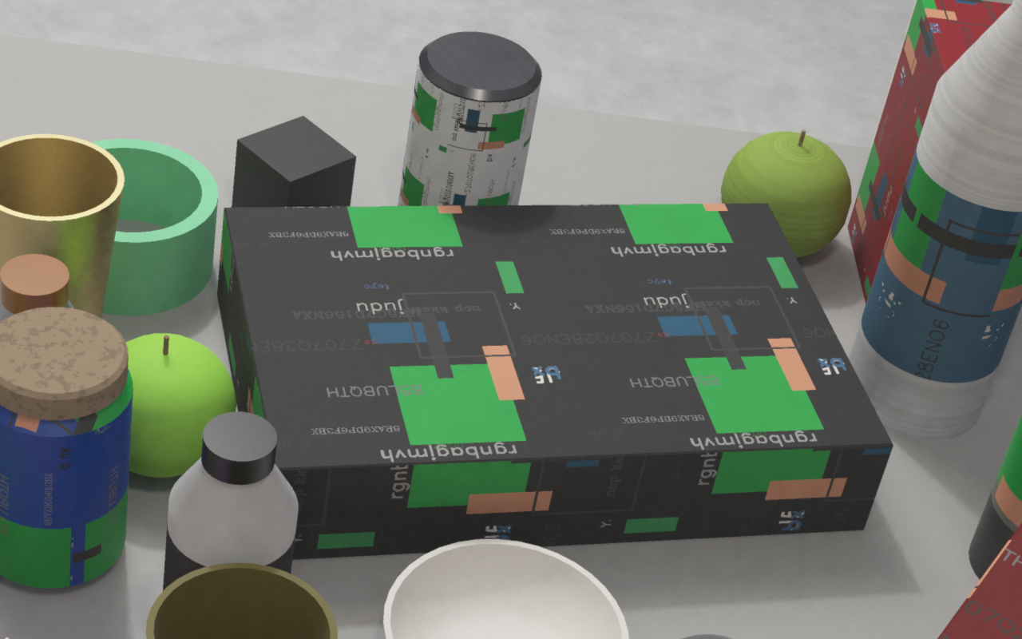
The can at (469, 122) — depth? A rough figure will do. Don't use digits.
one hundred ten centimetres
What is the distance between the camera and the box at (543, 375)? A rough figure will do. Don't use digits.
one hundred two centimetres
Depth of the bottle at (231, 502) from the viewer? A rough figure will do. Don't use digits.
eighty-five centimetres
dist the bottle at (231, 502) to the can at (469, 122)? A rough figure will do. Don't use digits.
thirty-two centimetres
